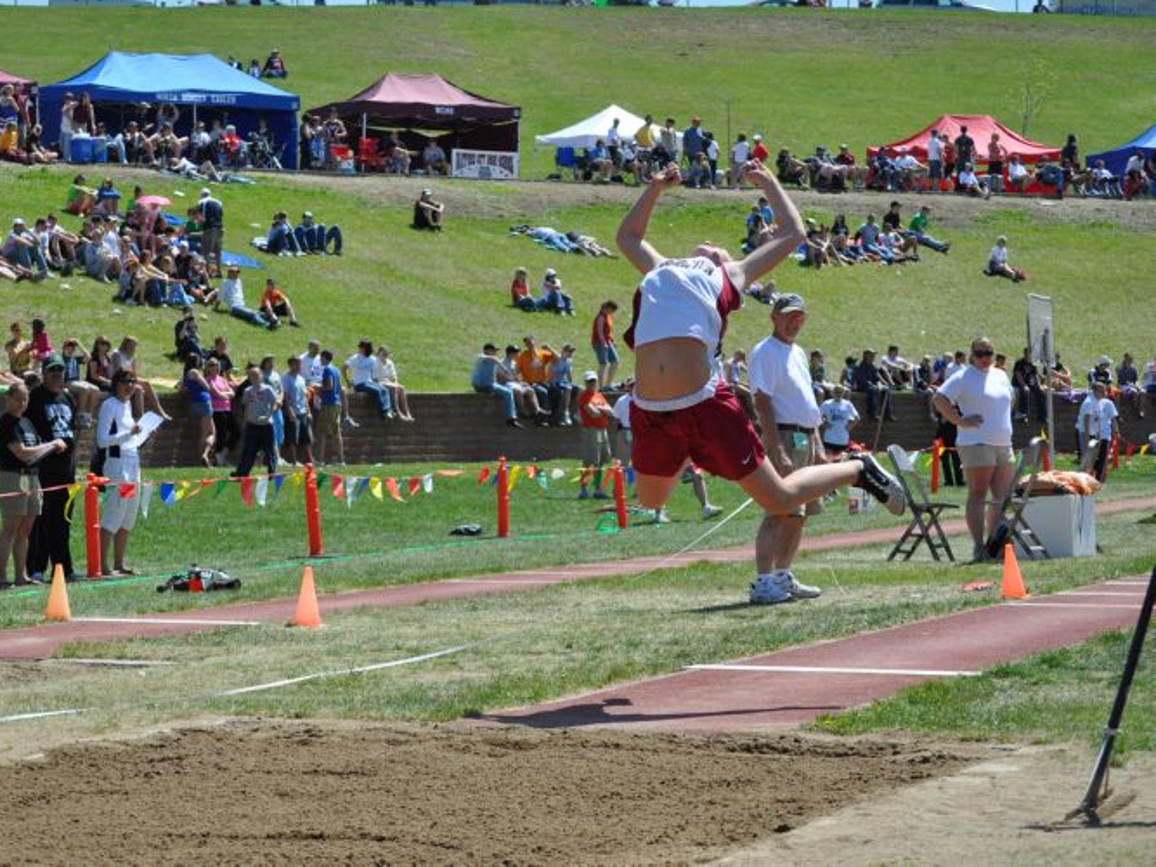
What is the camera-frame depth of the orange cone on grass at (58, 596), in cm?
1429.7
